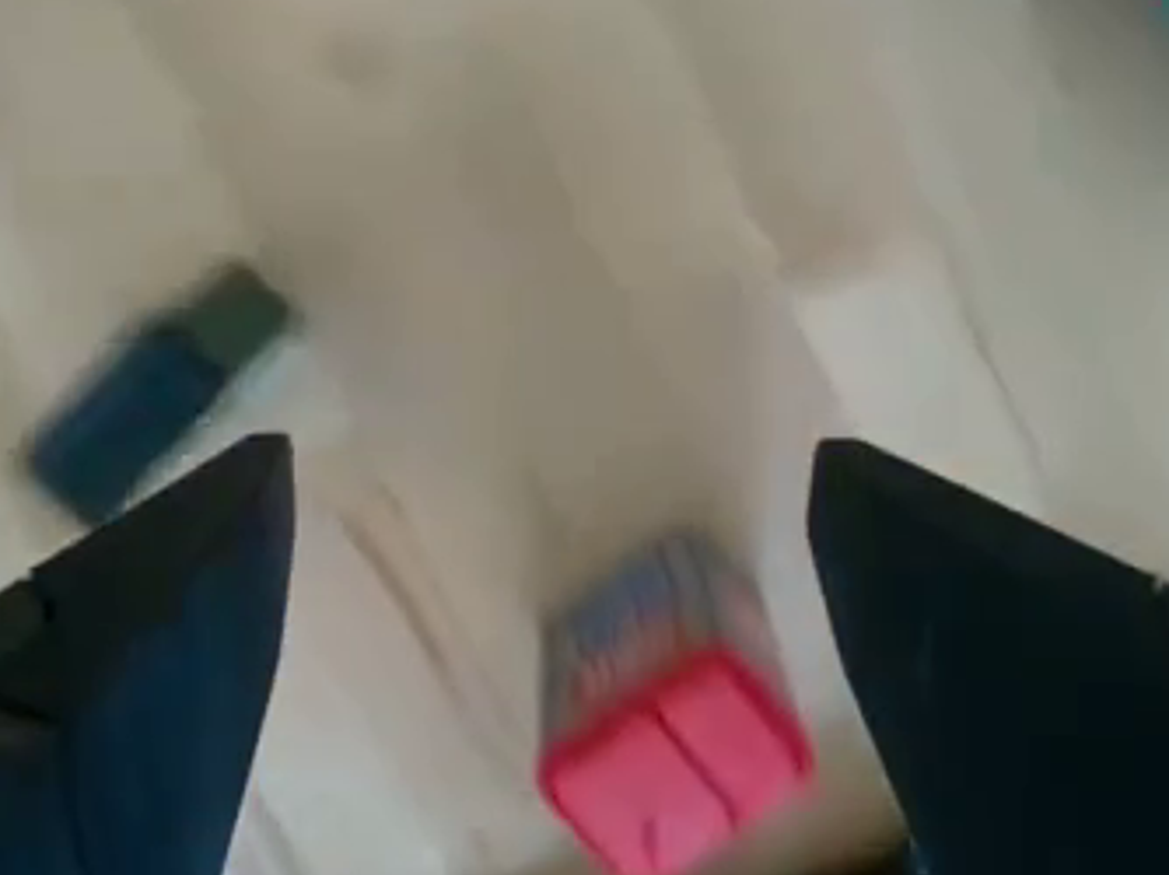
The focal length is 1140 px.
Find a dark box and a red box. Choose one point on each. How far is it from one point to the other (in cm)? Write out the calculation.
Dark box: at (155, 386), depth ≈ 28.3 cm
Red box: at (673, 757), depth ≈ 29.2 cm
Difference across the image ≈ 16.2 cm
Depth difference = 29.2 - 28.3 = 0.9 cm
Straight-line distance = √(difference across the image² + depth difference²) = √(16.2² + 0.9²) = 16.2 cm
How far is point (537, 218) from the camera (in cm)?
34.7
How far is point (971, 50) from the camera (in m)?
0.326
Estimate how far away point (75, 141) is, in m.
0.356
